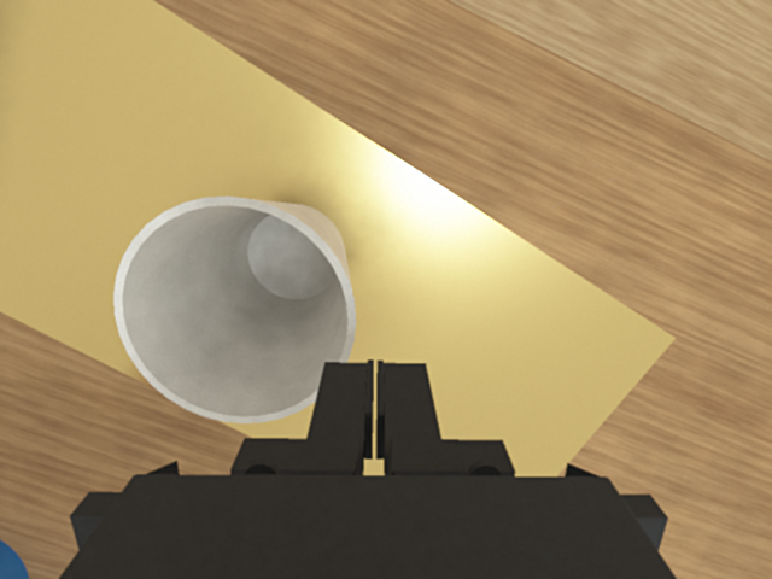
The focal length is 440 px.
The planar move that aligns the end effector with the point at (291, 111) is 4.7 centimeters to the left and 7.6 centimeters up.
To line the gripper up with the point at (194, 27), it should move 9.6 centimeters to the left and 11.7 centimeters up.
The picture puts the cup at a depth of 23.7 centimeters.
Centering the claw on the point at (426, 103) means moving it 2.8 centimeters to the right and 8.0 centimeters up.
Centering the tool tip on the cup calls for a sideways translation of 7.5 centimeters to the left.
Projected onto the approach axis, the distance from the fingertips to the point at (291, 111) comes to 16.1 centimeters.
